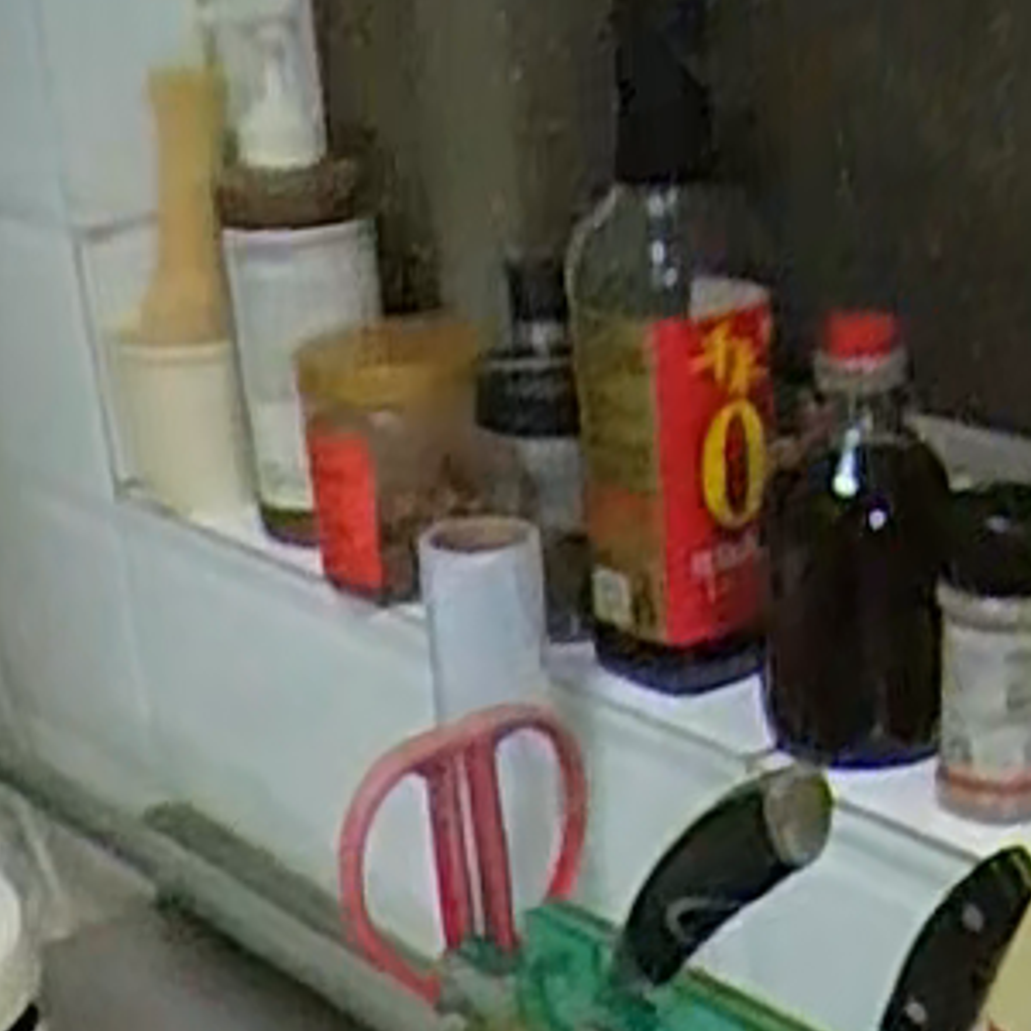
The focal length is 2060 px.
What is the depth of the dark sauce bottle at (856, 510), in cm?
69.9
